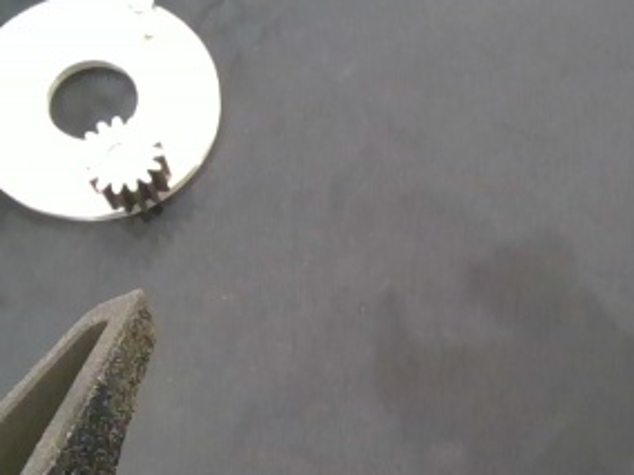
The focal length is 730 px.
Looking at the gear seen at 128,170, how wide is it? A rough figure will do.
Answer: 2 in
